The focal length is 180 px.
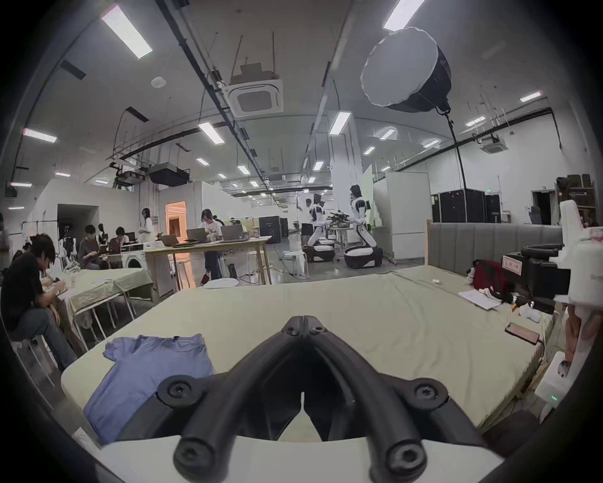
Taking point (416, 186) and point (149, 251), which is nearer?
point (149, 251)

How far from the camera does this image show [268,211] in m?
8.008

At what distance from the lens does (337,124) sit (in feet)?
12.600

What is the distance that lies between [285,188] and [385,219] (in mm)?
5753

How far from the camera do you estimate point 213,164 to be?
7.222 m

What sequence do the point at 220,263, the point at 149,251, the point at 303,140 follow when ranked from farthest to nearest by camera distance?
the point at 303,140 > the point at 220,263 > the point at 149,251

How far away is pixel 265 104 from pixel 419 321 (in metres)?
3.765

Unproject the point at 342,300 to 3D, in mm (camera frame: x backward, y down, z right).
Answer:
(-871, 299, 207)

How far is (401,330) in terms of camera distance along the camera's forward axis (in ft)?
1.734

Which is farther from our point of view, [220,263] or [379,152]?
[379,152]

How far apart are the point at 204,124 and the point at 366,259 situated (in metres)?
4.448

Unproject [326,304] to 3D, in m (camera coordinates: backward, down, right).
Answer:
(-0.845, 0.309, 0.122)

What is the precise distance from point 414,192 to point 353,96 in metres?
3.907

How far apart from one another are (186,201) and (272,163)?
4441mm

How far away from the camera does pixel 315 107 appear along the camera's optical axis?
4939 mm

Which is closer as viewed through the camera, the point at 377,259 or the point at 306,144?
the point at 377,259

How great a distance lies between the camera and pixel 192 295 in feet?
3.387

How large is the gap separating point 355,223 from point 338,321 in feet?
8.925

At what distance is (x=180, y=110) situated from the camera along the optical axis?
10.724ft

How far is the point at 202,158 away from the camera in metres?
6.771

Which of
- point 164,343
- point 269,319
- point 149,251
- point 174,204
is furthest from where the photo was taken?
point 174,204

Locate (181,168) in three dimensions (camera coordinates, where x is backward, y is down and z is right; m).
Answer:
(-6.125, -3.155, -5.185)

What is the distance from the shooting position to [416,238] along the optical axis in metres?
3.060
